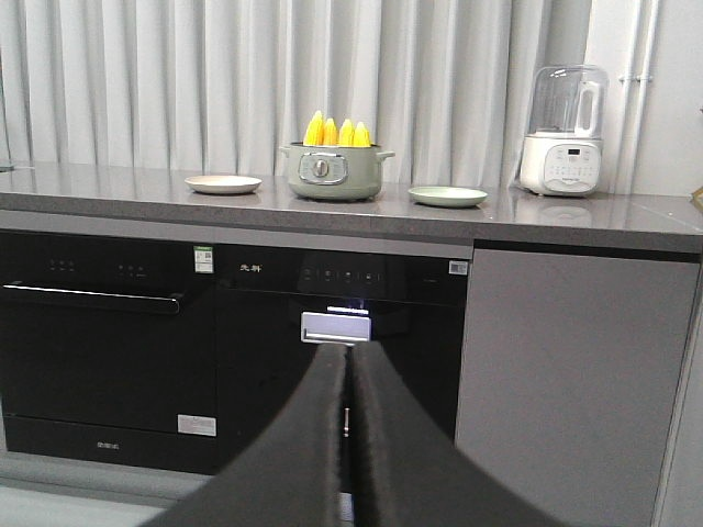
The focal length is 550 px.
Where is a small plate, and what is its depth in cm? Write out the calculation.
Pixel: (243, 186)
Opposite edges: (188, 184), (258, 184)
Apparent size = 258 − 188 = 70 px
Real size ≈ 17.4 cm
Distance from the camera = focal length × real size / apparent size = 550 × 17.4 / 70 = 136.7 cm
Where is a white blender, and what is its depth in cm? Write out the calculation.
Pixel: (562, 139)
Opposite edges: (556, 195), (573, 65)
Apparent size = √((573 − 556)² + (195 − 65)²) = 131 px
Real size ≈ 36.0 cm
Distance from the camera = focal length × real size / apparent size = 550 × 36.0 / 131 = 151.1 cm
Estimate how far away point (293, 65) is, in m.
1.736
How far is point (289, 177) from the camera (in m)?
1.369
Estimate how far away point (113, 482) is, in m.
1.481
